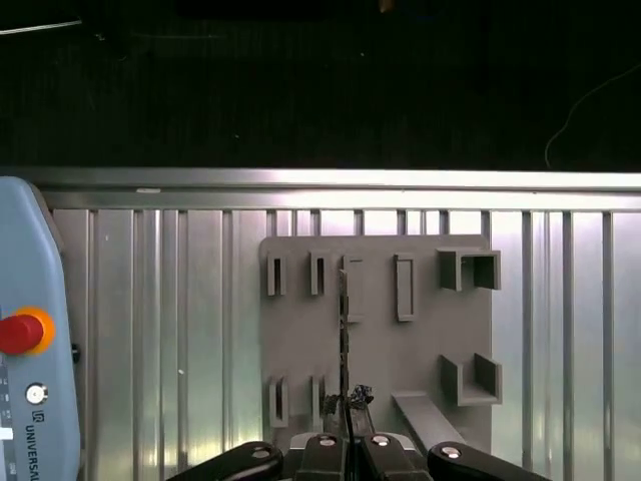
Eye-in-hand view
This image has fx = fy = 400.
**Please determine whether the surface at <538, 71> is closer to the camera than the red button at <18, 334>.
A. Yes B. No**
B.

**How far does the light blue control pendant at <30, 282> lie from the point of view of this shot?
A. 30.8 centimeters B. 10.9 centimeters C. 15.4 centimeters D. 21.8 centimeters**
A.

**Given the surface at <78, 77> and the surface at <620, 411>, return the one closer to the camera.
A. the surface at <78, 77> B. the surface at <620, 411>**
B.

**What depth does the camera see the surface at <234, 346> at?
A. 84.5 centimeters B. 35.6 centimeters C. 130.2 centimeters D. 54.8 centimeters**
B.

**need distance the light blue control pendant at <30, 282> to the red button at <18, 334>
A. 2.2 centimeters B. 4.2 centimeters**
B.

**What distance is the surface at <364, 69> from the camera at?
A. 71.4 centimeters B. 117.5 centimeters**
B.

